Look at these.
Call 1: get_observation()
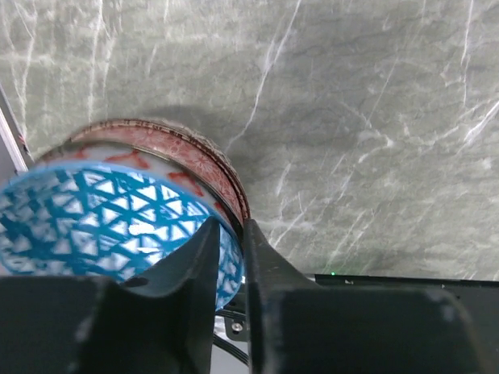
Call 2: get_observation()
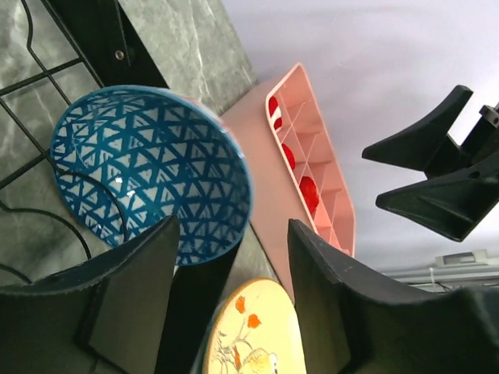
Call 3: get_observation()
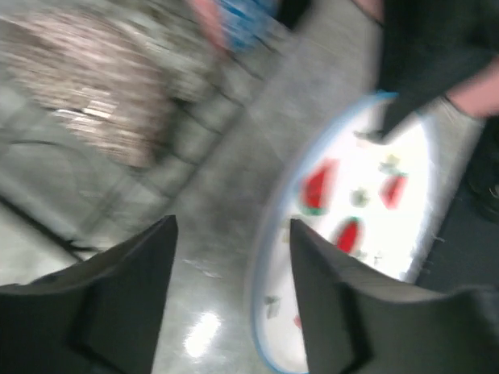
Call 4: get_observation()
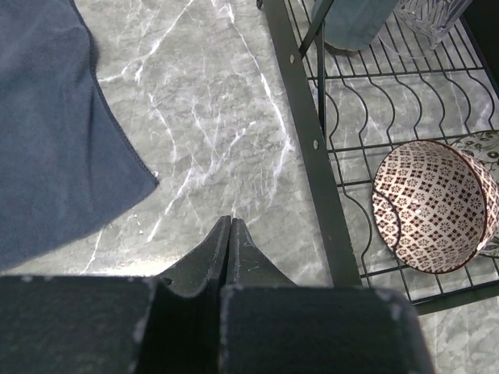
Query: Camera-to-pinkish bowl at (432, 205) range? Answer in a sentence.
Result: The camera is 12.4 inches from the pinkish bowl at (432, 205).
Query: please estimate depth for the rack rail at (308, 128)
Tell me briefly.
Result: About 11.8 inches.
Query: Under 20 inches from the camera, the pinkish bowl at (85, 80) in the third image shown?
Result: yes
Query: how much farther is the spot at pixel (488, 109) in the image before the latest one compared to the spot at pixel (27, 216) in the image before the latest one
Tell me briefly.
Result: Around 4.7 inches, I think.
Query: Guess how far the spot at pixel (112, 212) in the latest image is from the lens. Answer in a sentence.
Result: Its depth is about 11.5 inches.
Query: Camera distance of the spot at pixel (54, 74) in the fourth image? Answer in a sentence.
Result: The spot at pixel (54, 74) in the fourth image sits about 12.4 inches away.
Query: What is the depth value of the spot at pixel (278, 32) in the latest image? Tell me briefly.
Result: Looks like 13.6 inches.
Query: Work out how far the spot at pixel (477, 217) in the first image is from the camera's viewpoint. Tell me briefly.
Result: 8.8 inches, roughly.
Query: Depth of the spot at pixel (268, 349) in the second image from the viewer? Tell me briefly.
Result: Roughly 13.5 inches.
